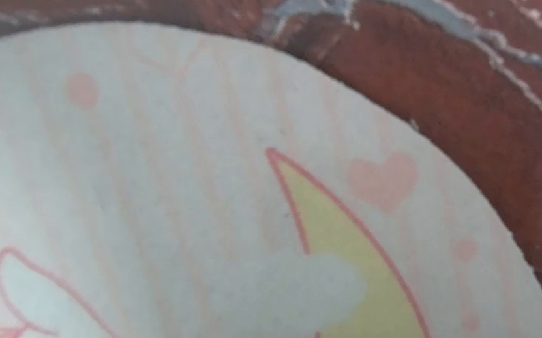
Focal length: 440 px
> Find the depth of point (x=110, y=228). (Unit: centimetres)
10.0 cm.
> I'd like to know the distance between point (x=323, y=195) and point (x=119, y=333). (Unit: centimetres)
5.3 cm.
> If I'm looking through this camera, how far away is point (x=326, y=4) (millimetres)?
78 mm.
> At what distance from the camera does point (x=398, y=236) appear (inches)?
3.2 in.
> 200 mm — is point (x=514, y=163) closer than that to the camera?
Yes.
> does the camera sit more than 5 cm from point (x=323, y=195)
Yes.
